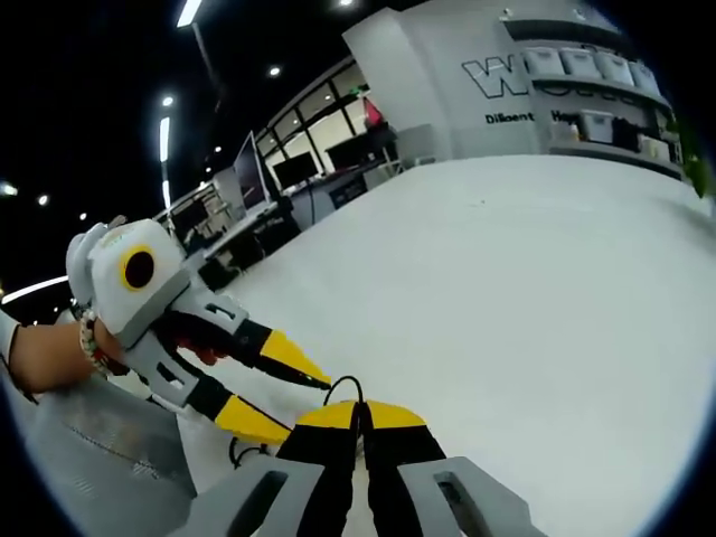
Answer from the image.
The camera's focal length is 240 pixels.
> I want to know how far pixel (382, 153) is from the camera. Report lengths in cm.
I'd estimate 219.2 centimeters.
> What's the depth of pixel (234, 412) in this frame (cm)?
It's 10.1 centimeters away.
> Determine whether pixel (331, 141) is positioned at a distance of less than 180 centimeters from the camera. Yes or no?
No.
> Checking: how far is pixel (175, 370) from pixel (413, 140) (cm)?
Around 243.7 centimeters.
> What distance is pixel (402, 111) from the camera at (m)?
Estimated at 1.817 meters.
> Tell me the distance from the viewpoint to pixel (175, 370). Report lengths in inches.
It's about 4.1 inches away.
